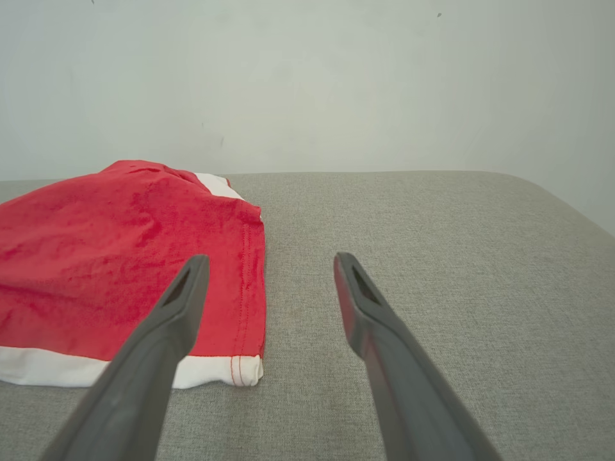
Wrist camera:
The surface at (607,267) lies at a distance from the surface at (403,342) of about 13.1 inches.
From the viewpoint of this photo, the surface at (403,342) is 3.0 inches away.
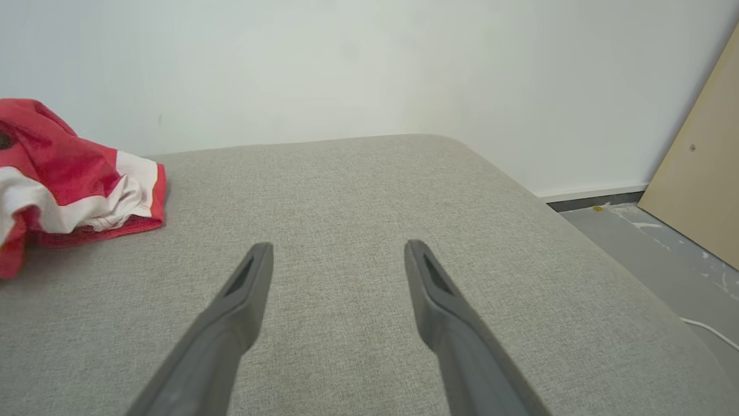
The surface at (84,95) lies at a distance from the surface at (606,231) of about 49.6 inches.
From the viewpoint of this photo, the surface at (606,231) is 37.2 inches away.
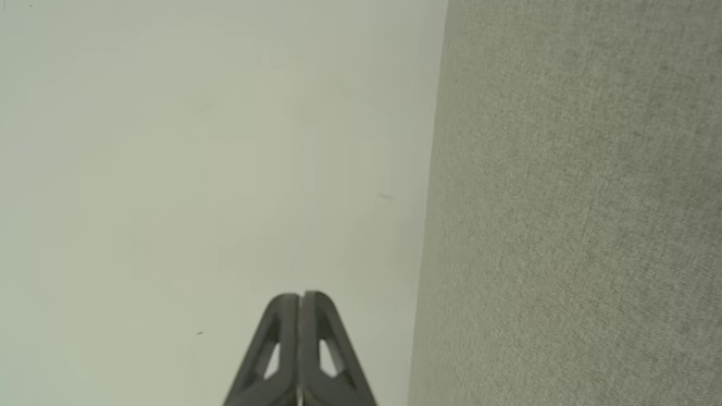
The surface at (203,23) lies at a distance from the surface at (190,325) of about 12.2 inches.
From the viewpoint of this photo, the surface at (190,325) is 22.4 inches away.
